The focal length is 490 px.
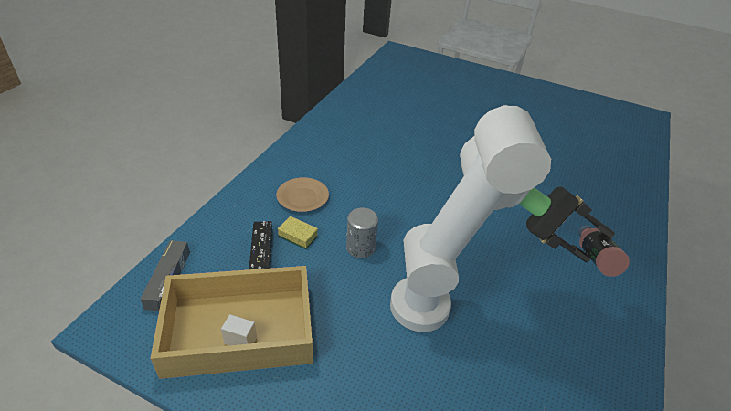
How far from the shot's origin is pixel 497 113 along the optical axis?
0.831 meters

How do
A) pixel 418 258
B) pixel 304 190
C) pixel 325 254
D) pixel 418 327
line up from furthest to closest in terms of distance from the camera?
pixel 304 190
pixel 325 254
pixel 418 327
pixel 418 258

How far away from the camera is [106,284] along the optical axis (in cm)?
188.3

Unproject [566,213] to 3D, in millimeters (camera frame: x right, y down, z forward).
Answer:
(385, 15, 944)

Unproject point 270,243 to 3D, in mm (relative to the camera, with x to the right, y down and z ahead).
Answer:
(-234, 94, 1215)

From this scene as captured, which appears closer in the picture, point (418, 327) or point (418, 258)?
point (418, 258)

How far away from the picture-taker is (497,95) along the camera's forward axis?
1.892m

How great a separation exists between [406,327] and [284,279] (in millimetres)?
290

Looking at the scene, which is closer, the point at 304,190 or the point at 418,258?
the point at 418,258

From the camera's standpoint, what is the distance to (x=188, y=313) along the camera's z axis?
3.519 feet

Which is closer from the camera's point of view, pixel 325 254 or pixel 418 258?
pixel 418 258

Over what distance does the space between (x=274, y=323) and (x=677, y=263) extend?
190.0cm

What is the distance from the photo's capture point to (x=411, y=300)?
1.065 metres

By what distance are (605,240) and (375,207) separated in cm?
60.7

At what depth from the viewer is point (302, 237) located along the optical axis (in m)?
1.228

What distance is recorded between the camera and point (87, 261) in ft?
6.431

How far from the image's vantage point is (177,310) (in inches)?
42.37

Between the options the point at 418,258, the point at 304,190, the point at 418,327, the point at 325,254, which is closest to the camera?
the point at 418,258

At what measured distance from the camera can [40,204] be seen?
218.7 cm

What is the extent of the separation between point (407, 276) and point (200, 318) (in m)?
0.464

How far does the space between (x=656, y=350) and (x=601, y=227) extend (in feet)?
1.132

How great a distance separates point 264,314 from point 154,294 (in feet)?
0.784

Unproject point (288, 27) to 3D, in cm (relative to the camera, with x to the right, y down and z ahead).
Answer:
(-38.0, -87.5, 243.4)
